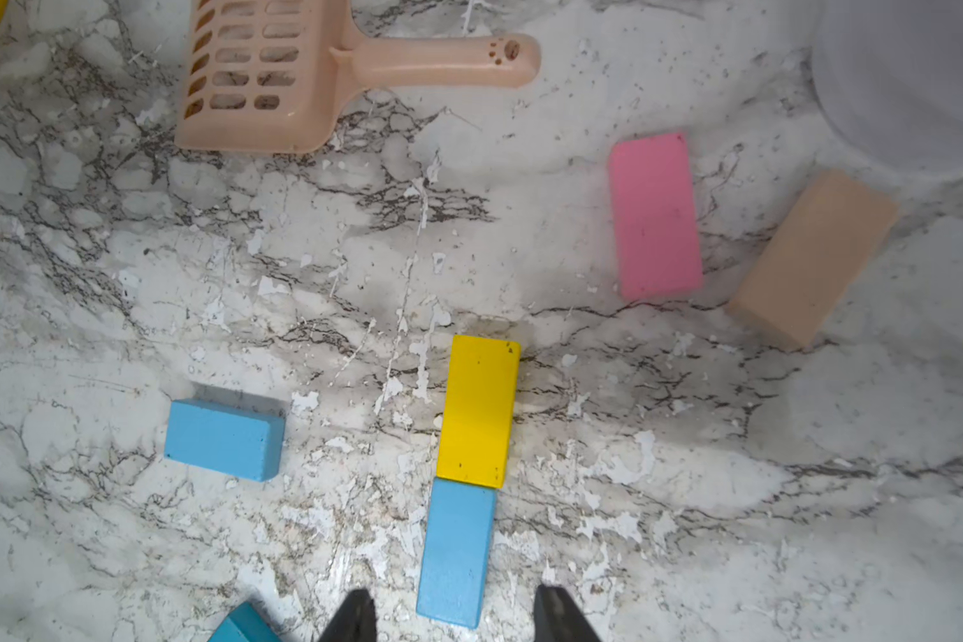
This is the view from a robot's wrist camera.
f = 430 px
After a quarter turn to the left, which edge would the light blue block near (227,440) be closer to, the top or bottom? Bottom.
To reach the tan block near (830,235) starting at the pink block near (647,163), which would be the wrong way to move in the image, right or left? Left.
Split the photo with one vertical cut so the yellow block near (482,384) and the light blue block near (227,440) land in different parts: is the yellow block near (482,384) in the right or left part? Right.
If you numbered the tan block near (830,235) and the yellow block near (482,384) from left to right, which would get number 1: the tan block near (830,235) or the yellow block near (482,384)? The yellow block.
